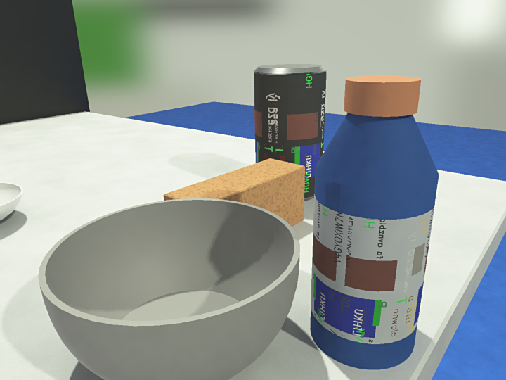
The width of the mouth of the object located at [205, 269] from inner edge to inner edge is 11.0 centimetres.
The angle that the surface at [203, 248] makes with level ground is 67 degrees.
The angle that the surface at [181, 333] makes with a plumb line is 1 degree.
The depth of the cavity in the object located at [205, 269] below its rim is 5.0 centimetres.
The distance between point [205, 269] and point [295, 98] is 17.3 centimetres.
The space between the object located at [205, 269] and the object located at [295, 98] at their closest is 13.5 centimetres.
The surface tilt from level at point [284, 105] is 90 degrees.
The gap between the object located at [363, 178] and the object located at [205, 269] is 0.7 centimetres.
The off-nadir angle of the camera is 70 degrees.
